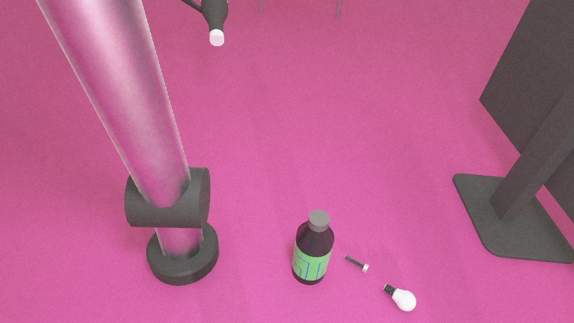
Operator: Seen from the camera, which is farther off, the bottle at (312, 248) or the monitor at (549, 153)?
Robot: The monitor.
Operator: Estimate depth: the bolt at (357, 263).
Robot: 54.4 cm.
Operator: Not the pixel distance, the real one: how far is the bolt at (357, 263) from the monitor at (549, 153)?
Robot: 36.7 cm.
